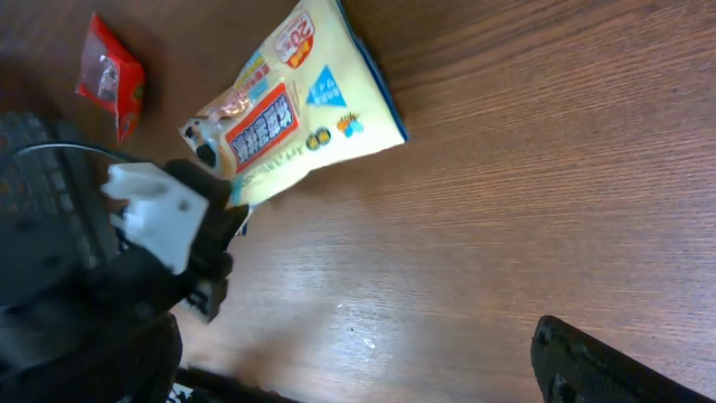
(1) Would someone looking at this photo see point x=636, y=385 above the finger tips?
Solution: no
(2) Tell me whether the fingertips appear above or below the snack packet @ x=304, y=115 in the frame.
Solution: below
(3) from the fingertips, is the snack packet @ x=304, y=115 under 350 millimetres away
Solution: yes
